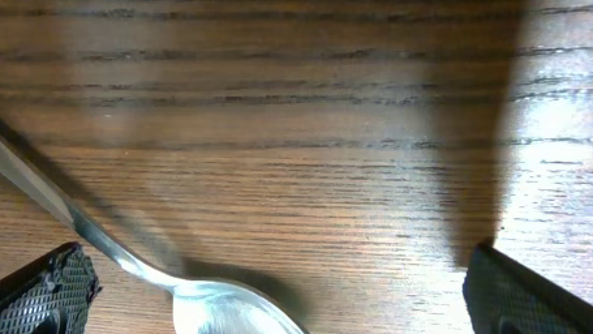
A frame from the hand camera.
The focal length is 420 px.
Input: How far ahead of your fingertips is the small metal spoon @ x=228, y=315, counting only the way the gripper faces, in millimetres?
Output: 7mm.
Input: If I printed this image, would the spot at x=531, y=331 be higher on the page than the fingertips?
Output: No.
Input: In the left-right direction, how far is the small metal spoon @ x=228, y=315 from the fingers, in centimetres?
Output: 1.2cm to the left.
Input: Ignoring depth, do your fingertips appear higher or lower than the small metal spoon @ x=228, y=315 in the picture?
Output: Higher.
